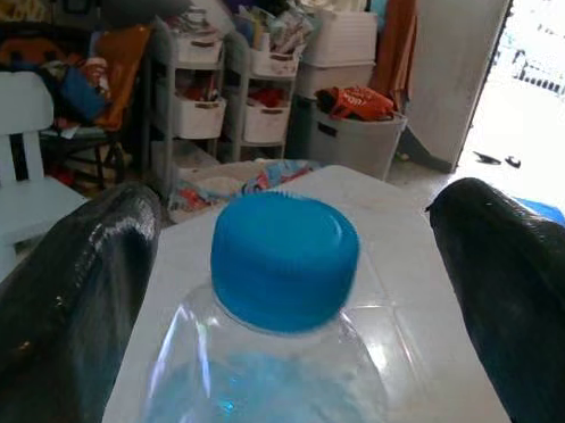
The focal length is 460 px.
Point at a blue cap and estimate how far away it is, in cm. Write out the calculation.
Pixel: (285, 258)
Edges: (212, 248), (354, 278)
Apparent size = sqrt((354 - 212)^2 + (278 - 248)^2) = 145 px
True size ≈ 2.6 cm
Distance = focal length * true size / apparent size = 460 * 2.6 / 145 = 8.2 cm
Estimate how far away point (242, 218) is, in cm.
8.5
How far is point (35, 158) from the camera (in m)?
1.403
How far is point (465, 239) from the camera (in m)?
0.088
